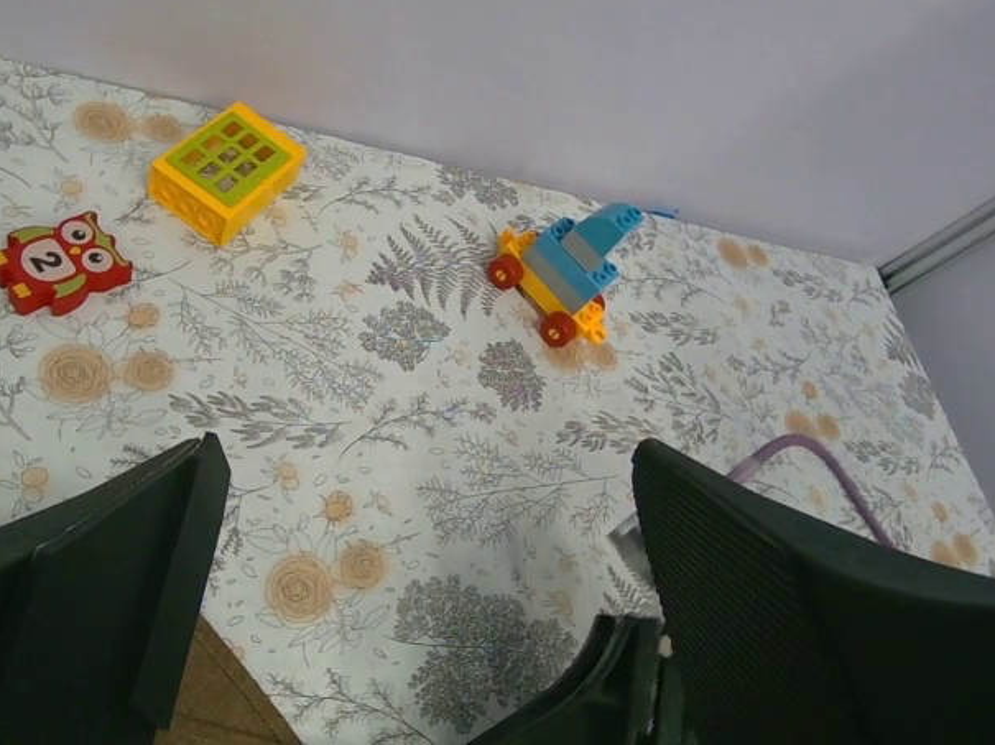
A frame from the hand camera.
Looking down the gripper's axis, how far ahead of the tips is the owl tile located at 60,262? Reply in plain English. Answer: 234 millimetres.
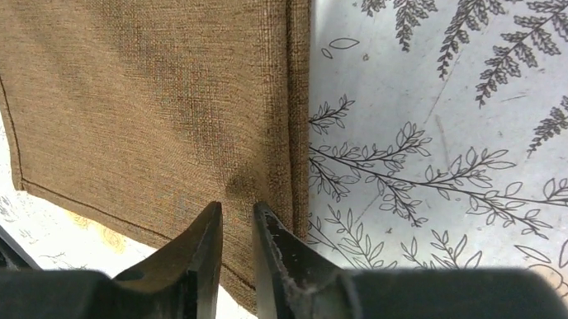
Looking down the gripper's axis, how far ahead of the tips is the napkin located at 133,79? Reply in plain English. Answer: 57 millimetres.
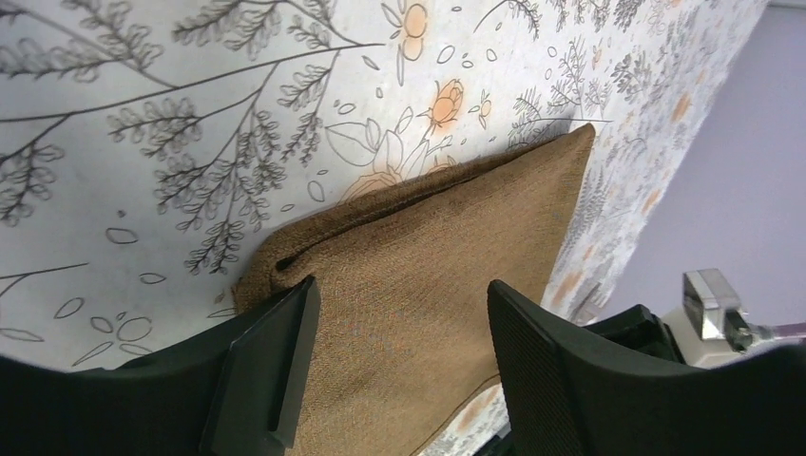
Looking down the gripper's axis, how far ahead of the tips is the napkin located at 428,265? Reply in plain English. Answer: 32 millimetres.
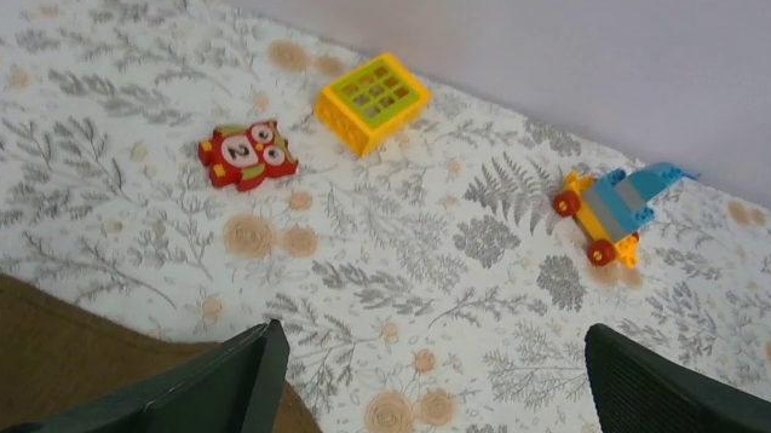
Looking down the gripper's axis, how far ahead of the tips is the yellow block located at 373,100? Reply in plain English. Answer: 345 millimetres.
